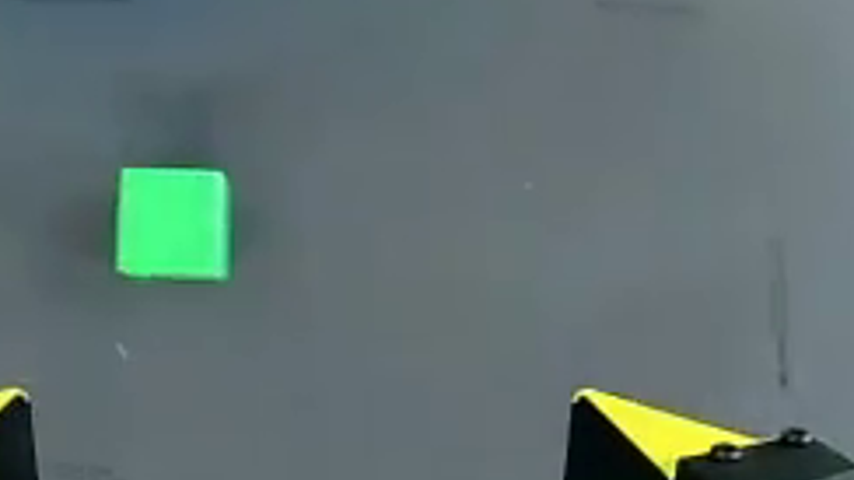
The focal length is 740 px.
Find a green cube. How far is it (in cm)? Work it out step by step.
Location: (169, 204)
Edge pixels: (117, 224), (229, 224)
Apparent size = 229 - 117 = 112 px
Actual size ≈ 3.2 cm
Depth = focal length × actual size / apparent size = 740 × 3.2 / 112 = 21.1 cm
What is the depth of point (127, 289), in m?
0.222
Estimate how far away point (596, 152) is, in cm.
23.9
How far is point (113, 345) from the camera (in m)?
0.217
